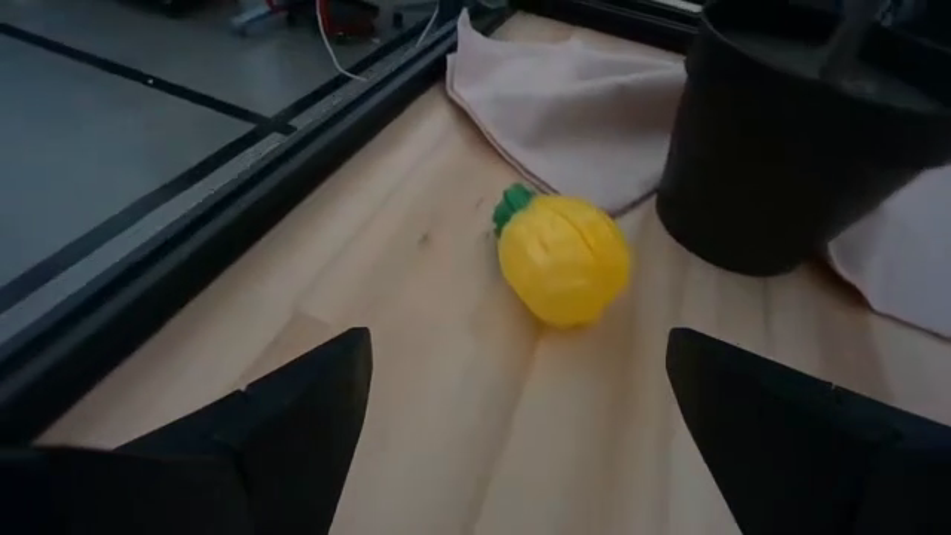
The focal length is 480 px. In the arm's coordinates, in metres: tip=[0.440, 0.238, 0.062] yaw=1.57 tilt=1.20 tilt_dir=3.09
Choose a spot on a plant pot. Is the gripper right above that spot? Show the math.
Plant pot: pixel (786, 134)
Going straight down, the gripper lands at: (486, 482)
Offset right in the picture ≈ 0.106 m
Offset up in the picture ≈ 0.103 m
Picture right, in the arm's axes = (cos(yaw), sin(yaw)) = (cos(1.57), sin(1.57)) = (0.001, 1.000)
Picture up, in the arm's axes = (-sin(yaw), cos(yaw)) = (-1.000, 0.001)
Move = offset right × picture right + offset up × picture up = 0.106 × (0.001, 1.000) + 0.103 × (-1.000, 0.001) = (-0.103, 0.106) m
Target = tip + move = (0.440, 0.238) + (-0.103, 0.106) = (0.337, 0.344) m
Length of the move = √((-0.103)² + 0.106²) = 0.148 m
Lined up (within 0.02 m)? 0.148 ≥ 0.02, so no
